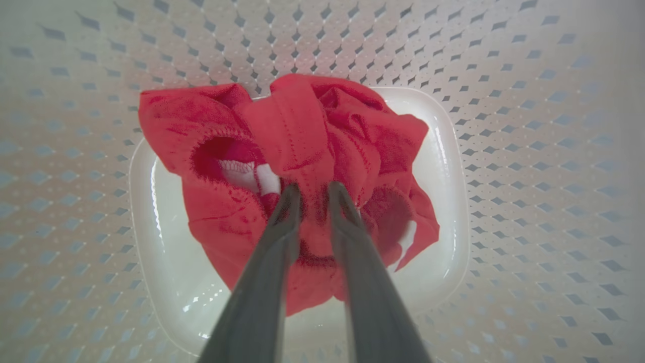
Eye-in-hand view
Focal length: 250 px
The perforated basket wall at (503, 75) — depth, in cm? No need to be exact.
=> 15 centimetres
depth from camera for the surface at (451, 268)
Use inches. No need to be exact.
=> 9 inches
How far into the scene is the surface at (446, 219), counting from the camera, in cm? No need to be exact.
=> 22 centimetres
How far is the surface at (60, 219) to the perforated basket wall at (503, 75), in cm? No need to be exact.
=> 27 centimetres
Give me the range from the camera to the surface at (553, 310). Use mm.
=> 138 millimetres
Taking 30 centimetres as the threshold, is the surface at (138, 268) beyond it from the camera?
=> No
